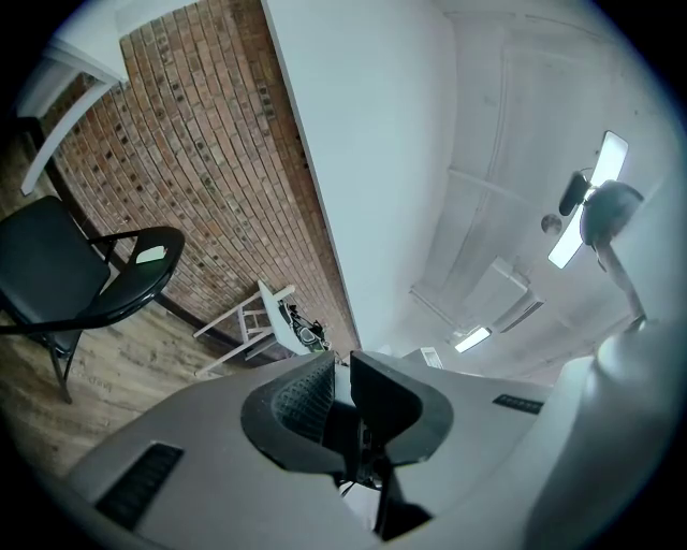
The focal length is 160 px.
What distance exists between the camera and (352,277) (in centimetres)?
164.5

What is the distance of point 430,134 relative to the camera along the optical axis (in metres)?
1.062

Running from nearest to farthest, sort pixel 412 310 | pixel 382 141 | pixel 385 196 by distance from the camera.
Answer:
pixel 382 141, pixel 385 196, pixel 412 310

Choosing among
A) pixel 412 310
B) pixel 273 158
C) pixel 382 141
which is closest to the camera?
pixel 273 158

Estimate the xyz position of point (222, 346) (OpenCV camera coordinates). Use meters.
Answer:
(-1.154, 0.713, 1.268)

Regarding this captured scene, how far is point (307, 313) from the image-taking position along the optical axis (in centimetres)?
180.7

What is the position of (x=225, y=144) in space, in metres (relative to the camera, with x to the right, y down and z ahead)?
(-0.599, -0.655, 0.591)

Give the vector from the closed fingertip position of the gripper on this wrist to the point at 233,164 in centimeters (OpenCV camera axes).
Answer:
(-59.4, -63.0, 56.7)

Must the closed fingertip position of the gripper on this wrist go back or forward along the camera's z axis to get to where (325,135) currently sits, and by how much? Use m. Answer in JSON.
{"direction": "forward", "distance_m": 0.621}

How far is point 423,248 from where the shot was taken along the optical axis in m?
2.234

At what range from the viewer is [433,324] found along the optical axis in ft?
9.964

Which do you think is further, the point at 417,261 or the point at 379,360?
the point at 417,261

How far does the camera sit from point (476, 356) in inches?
94.83

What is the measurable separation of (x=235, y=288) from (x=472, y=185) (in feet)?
8.149

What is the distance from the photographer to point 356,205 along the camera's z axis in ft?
3.757

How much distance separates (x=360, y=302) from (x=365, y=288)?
251 mm

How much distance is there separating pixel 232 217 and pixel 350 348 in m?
3.517

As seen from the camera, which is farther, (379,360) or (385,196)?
(385,196)

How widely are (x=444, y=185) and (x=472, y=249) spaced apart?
0.901 m

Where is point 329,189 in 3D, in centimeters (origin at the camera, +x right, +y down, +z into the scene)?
(-8.8, -52.0, 95.2)

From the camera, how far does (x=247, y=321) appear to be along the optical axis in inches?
42.03

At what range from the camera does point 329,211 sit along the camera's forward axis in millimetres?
1046

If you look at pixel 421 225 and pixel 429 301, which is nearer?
pixel 421 225

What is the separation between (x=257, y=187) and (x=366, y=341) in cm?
339.8

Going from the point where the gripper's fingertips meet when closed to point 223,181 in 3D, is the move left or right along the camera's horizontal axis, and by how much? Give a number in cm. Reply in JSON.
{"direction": "left", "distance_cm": 65.6}

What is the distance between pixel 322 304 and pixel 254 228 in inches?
46.34

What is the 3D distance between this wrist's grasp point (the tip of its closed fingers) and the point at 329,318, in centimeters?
213.1
